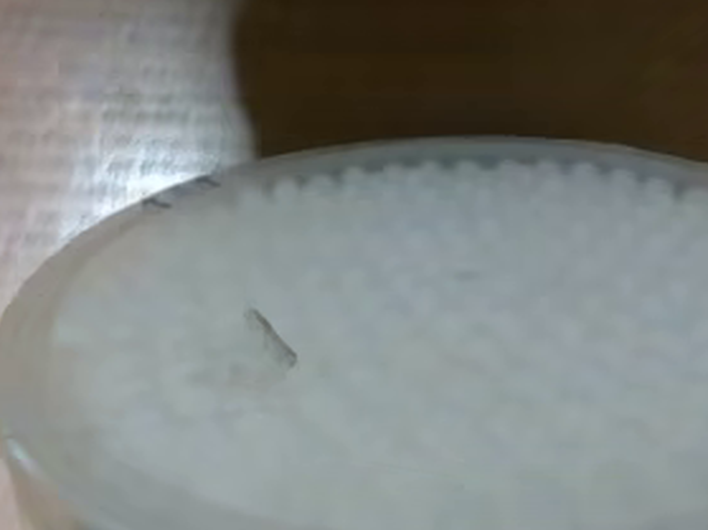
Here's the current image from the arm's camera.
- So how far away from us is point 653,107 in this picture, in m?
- 0.11m
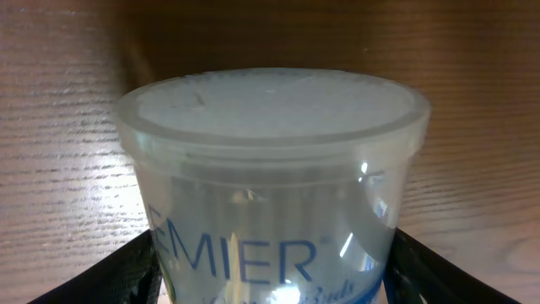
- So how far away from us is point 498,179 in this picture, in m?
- 0.18m
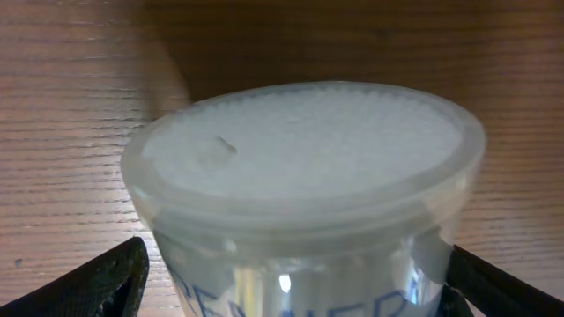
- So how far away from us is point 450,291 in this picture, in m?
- 0.08m
